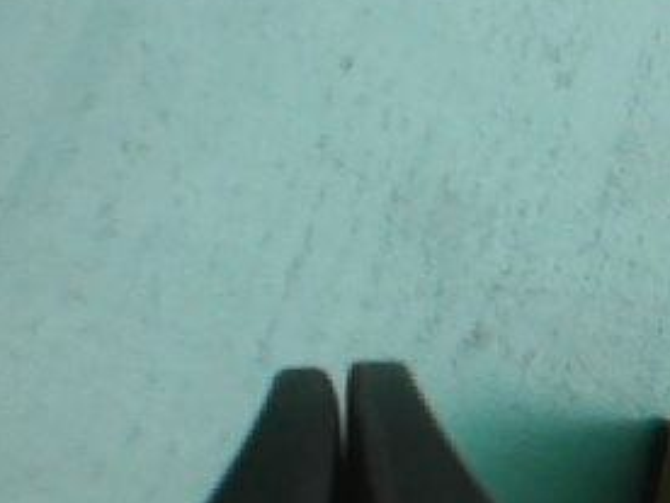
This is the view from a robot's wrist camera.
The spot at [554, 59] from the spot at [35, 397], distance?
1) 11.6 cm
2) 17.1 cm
2)
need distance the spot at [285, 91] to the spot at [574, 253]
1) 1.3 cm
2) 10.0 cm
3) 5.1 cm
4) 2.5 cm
2)
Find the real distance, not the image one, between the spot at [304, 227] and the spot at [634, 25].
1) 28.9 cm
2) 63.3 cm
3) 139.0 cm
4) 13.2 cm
4)
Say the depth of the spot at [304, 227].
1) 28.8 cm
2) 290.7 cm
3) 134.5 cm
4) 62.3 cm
1)
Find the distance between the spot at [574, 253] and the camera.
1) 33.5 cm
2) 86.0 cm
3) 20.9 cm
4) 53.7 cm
1)
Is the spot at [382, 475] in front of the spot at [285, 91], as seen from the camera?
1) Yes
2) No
1)
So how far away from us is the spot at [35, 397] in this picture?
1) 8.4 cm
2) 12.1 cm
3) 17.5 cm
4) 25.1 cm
4)
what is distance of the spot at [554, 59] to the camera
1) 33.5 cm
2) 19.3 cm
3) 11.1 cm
1)
